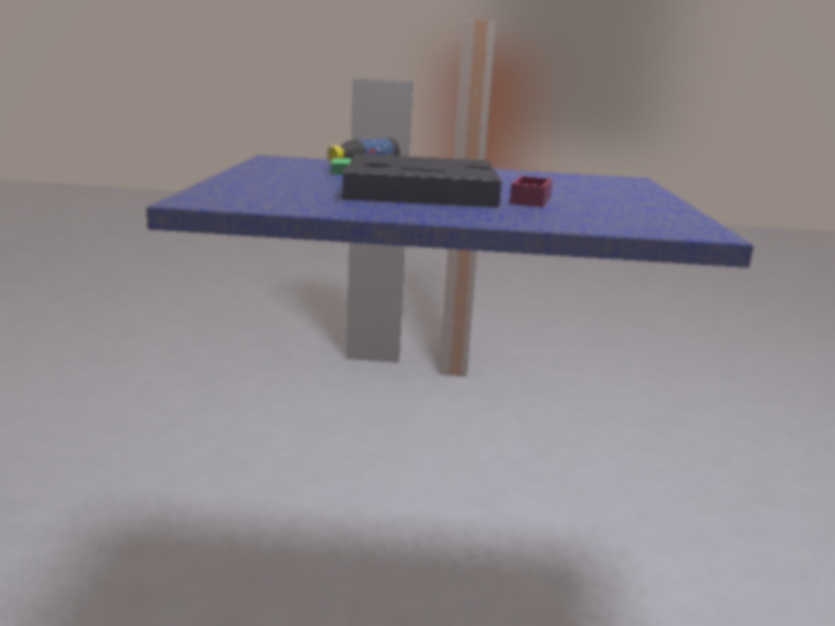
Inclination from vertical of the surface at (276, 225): 0°
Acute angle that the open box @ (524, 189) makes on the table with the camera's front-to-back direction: 16°
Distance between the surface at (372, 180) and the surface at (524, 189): 212 millimetres
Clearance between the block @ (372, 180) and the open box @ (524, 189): 16 millimetres
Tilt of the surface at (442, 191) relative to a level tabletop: 90°
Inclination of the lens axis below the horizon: 19°
